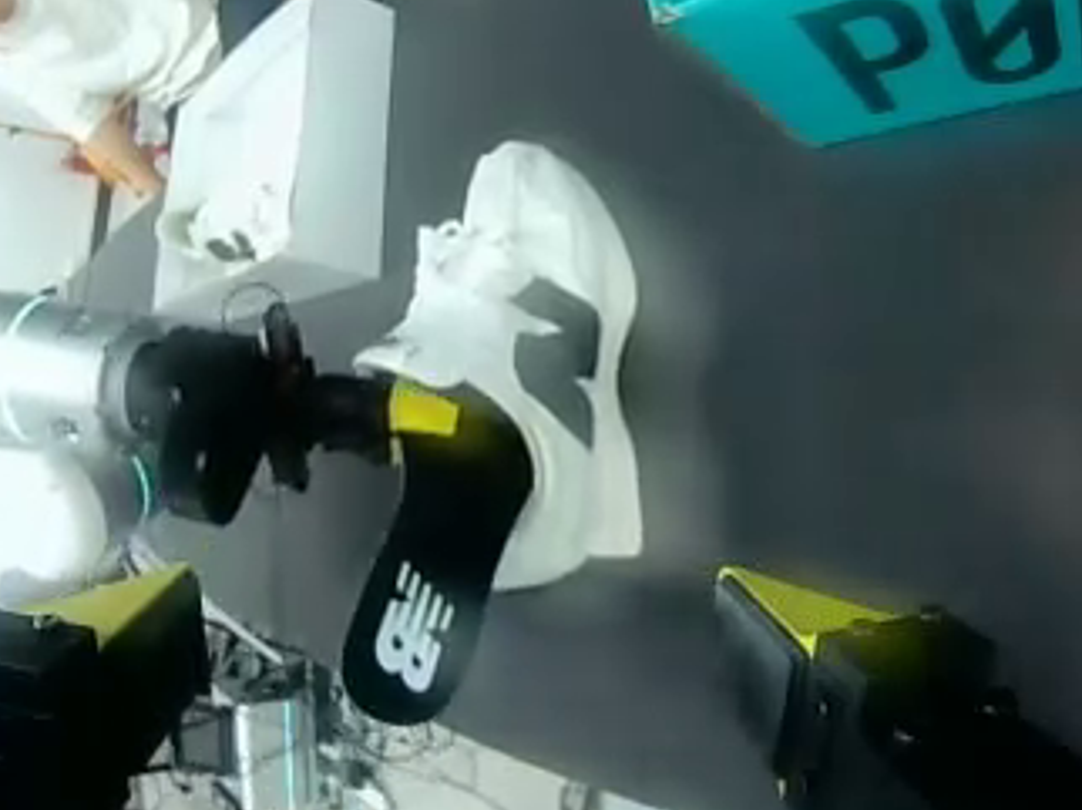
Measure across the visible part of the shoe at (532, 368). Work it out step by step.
Real span ≈ 22.7 cm
Endpoints: (445, 227), (640, 541)
Span in pixels = √((640 − 445)² + (541 − 227)²) = 370 px
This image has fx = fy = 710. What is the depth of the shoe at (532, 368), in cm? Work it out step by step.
Distance = focal length × real span ÷ span in pixels = 710 × 22.7 ÷ 370 = 43.6 cm
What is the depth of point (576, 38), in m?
0.497
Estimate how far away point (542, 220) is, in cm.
43.3
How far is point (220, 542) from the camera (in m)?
0.872
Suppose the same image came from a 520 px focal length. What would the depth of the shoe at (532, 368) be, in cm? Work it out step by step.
Distance = focal length × real span ÷ span in pixels = 520 × 22.7 ÷ 370 = 31.9 cm
